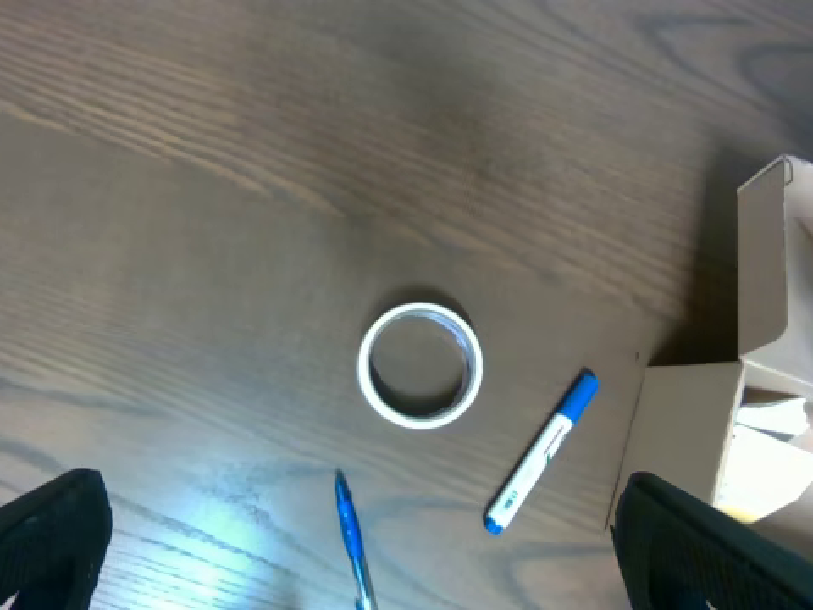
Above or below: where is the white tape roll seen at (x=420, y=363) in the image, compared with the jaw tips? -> above
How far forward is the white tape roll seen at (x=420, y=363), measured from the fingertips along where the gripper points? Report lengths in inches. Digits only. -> 11.4
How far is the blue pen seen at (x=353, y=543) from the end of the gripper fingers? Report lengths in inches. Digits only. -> 12.9
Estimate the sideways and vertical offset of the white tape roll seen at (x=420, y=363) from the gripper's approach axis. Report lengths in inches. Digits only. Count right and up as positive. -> 1.9, -6.0
